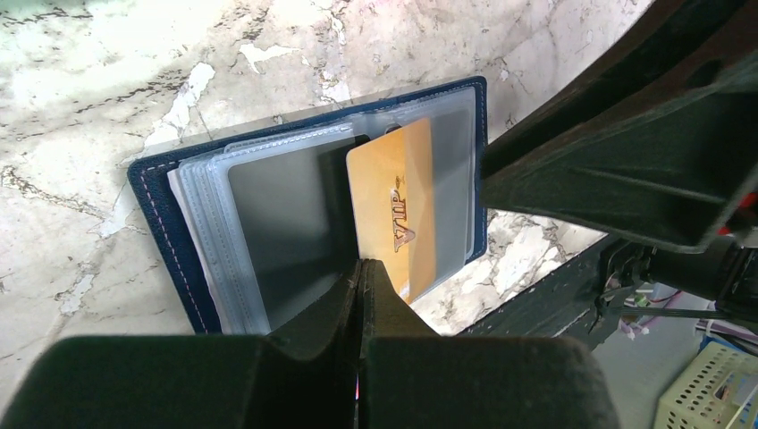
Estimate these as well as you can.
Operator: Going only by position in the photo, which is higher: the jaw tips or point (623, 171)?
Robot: In the photo, point (623, 171) appears higher than the jaw tips.
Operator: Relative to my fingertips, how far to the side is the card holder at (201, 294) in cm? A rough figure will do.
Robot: The left-right offset of the card holder at (201, 294) with respect to the end effector is 6 cm left.
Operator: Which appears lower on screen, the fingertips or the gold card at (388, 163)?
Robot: The fingertips are lower in the photo.
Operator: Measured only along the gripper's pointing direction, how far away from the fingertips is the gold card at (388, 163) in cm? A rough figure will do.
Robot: The axial distance from the jaws to the gold card at (388, 163) is 3 cm.
